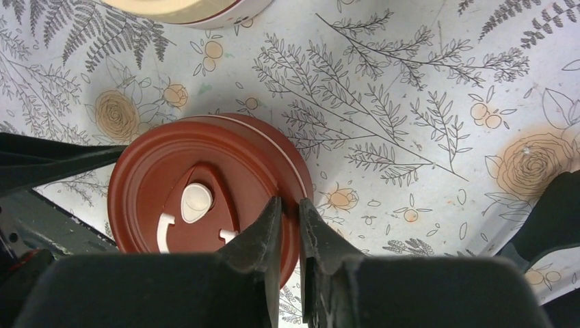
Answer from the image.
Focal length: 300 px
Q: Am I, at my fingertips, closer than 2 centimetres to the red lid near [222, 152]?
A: No
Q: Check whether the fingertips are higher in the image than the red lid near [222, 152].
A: No
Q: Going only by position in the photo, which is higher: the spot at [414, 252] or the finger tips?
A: The finger tips
